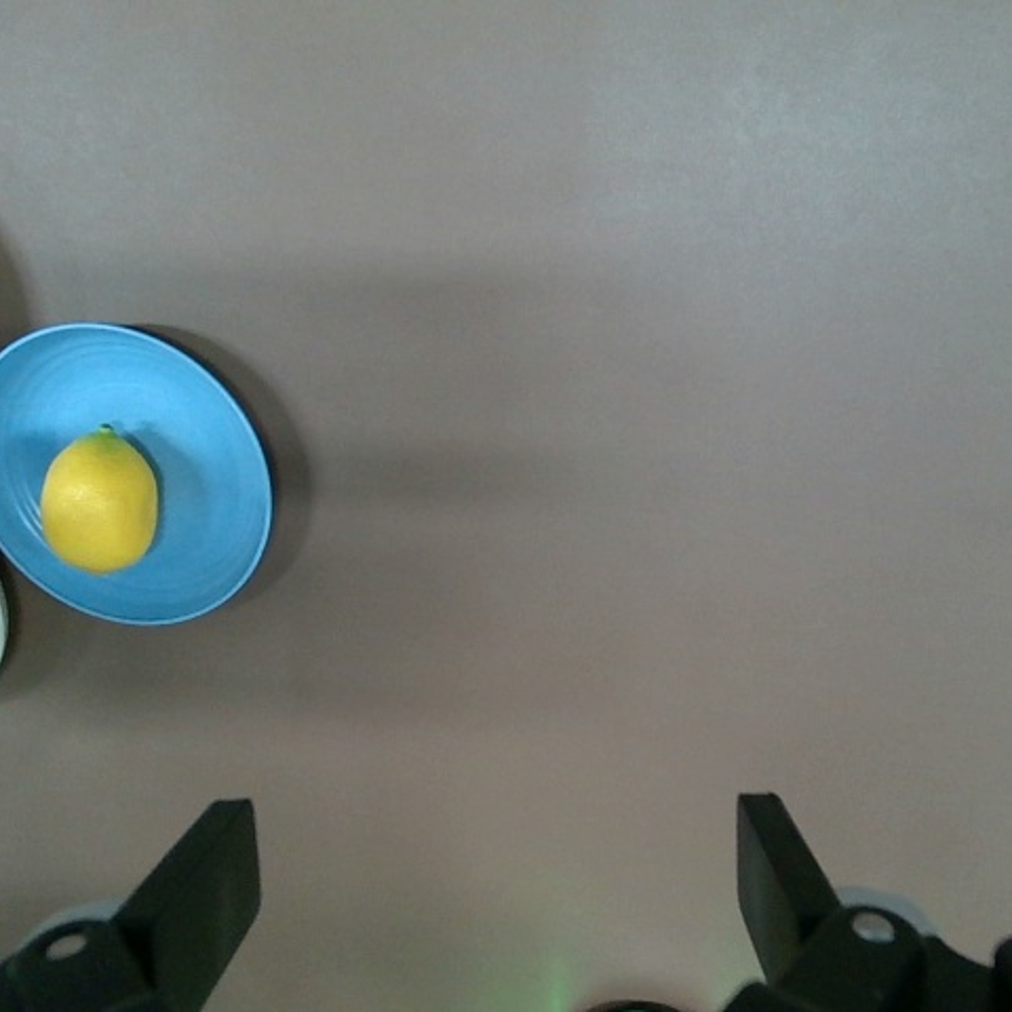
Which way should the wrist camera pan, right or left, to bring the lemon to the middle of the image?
left
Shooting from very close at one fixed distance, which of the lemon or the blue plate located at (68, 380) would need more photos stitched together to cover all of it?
the blue plate
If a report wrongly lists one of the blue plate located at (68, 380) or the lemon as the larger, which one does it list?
the lemon
